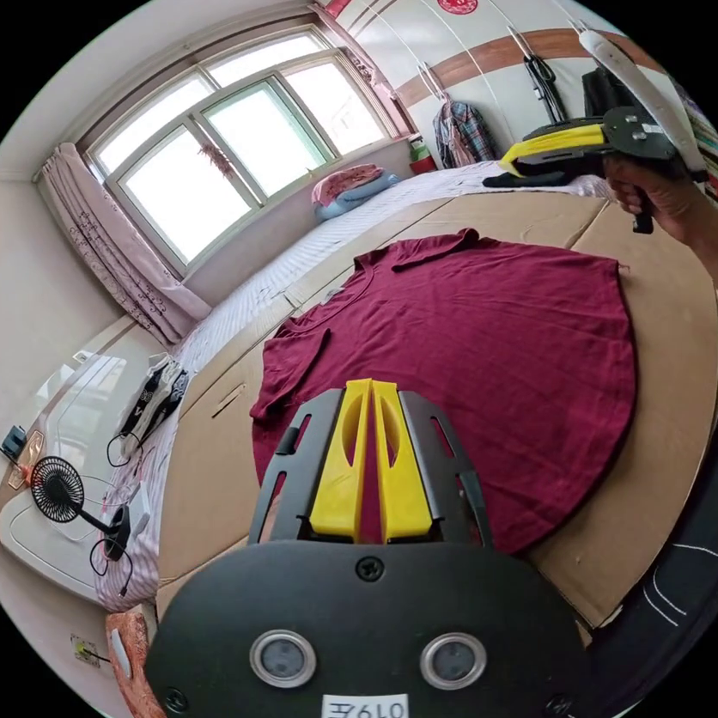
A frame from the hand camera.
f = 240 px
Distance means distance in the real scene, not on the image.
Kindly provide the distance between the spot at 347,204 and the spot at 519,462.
3200 millimetres
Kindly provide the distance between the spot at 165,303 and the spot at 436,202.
3365 millimetres
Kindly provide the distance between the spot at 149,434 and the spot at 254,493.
1354 millimetres
